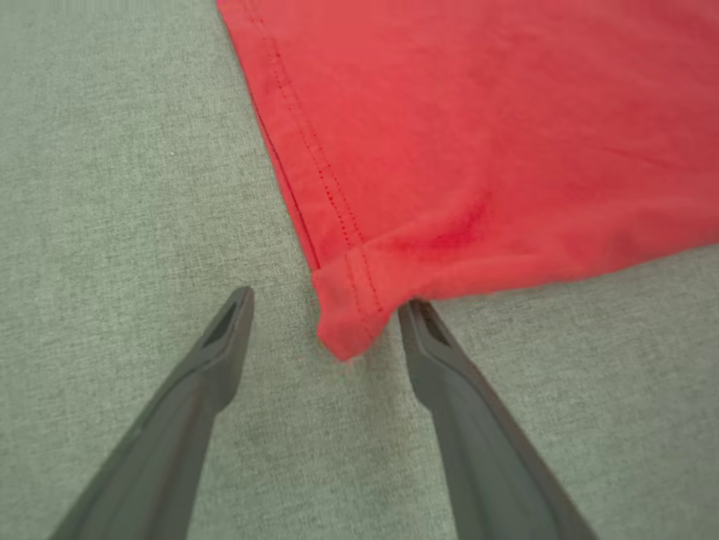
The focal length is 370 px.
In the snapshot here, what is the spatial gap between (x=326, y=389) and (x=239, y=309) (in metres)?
0.039

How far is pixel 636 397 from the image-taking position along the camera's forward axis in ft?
0.413

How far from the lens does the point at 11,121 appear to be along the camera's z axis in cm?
13.6

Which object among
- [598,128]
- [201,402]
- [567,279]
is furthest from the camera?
[598,128]

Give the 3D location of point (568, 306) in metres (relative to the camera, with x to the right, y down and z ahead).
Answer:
(0.071, 0.012, 0.131)

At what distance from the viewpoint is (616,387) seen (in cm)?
12.6

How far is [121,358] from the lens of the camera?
10.8 centimetres

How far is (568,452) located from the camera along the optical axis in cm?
11.8

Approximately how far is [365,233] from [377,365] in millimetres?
44

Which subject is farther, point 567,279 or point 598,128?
point 598,128

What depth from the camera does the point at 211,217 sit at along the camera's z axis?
0.126m

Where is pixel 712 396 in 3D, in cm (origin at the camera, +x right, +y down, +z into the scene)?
(11.9, 4.3, 13.0)

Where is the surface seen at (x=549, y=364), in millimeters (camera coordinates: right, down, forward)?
(61, 30, 125)

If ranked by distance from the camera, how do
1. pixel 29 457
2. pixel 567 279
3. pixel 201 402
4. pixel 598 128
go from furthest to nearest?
pixel 598 128 → pixel 567 279 → pixel 29 457 → pixel 201 402

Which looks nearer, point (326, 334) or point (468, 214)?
point (326, 334)

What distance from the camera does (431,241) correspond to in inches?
5.03

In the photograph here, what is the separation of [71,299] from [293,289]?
0.075m

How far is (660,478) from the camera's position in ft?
0.391

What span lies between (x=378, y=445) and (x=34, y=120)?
187 millimetres

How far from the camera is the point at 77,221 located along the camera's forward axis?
12.1cm

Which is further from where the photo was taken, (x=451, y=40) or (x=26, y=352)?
(x=451, y=40)

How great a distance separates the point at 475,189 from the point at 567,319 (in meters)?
0.054

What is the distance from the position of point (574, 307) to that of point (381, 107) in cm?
10.3
